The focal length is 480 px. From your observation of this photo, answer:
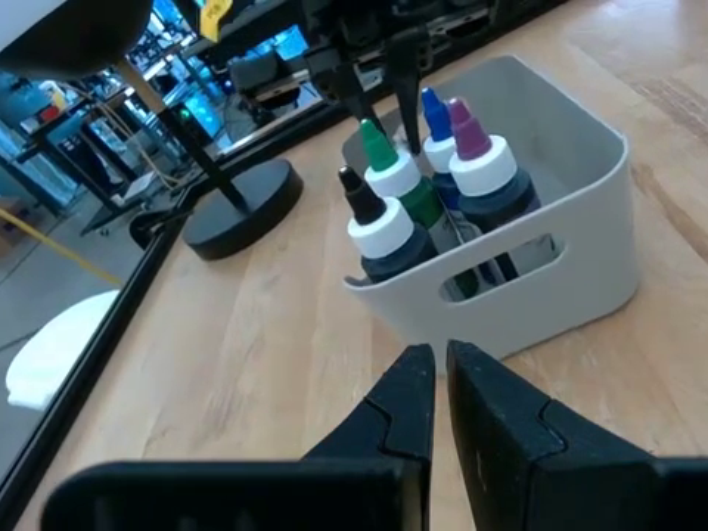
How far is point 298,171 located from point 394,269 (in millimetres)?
434

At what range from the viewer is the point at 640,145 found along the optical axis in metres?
0.319

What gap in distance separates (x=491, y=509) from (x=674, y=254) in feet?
0.757

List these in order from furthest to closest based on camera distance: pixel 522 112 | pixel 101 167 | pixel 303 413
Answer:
pixel 101 167, pixel 522 112, pixel 303 413

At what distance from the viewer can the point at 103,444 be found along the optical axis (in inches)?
15.58

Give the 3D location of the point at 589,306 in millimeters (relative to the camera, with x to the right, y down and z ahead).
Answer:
(117, 20, 228)

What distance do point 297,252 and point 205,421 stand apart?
0.580ft

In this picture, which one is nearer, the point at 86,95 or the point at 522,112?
the point at 522,112

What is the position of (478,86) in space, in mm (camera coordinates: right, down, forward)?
(87, -125, 328)

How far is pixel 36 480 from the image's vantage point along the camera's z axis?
0.405 meters

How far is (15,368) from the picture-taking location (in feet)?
4.504

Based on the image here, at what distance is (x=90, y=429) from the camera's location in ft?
1.392

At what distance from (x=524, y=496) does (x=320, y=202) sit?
47.4 cm

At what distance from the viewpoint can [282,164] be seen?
596 mm

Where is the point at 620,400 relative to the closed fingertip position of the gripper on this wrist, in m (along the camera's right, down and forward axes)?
(0.101, 0.040, 0.096)

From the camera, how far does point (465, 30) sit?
0.324 m

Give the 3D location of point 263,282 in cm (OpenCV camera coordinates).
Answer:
(-8.4, 1.6, 45.8)

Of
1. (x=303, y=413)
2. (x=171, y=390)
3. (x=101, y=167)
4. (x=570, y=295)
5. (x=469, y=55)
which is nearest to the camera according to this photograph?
(x=570, y=295)

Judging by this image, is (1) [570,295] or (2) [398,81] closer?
(1) [570,295]

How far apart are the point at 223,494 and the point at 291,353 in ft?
1.066

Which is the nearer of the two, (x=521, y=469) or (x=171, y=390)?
(x=521, y=469)

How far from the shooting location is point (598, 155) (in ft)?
0.749

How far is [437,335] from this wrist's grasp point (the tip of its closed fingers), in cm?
12.4

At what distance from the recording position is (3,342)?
347.1 cm

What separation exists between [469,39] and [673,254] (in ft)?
1.566

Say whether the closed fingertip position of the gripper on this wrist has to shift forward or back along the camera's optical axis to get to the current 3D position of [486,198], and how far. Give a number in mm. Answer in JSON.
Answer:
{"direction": "forward", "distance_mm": 108}

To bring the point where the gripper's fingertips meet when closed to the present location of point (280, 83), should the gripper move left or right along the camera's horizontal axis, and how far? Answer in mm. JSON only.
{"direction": "left", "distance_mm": 68}
